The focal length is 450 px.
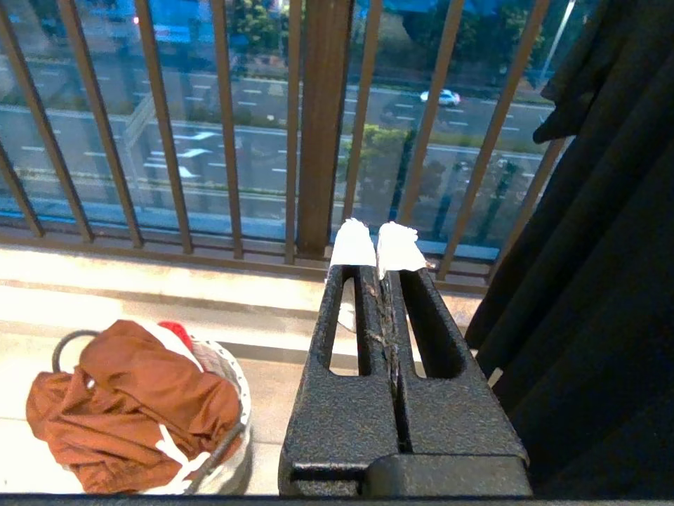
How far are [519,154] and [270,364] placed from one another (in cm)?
85.5

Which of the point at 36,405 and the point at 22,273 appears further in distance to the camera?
the point at 22,273

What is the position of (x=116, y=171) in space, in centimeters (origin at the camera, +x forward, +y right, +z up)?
(100.5, -49.2, 18.2)

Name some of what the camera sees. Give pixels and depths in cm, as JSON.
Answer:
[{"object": "garment", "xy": [137, 393], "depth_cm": 75.3}]

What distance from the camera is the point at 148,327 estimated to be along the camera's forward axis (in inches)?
35.00

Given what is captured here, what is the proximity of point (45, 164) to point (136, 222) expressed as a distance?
237 millimetres

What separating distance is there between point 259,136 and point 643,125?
0.727 m

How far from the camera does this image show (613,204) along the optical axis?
42.1 centimetres

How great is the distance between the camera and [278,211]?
1.108 m

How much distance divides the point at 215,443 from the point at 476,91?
78.5 cm

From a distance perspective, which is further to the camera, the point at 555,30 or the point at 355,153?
the point at 355,153

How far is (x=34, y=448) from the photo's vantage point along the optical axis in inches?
43.88

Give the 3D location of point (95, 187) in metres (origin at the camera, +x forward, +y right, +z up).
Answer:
(1.091, -0.587, 0.159)

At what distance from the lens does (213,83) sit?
34.08 inches

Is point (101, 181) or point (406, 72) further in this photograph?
point (101, 181)

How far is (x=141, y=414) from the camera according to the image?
0.759m

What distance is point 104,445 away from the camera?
73.3cm

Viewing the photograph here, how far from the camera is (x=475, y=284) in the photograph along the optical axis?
3.755ft
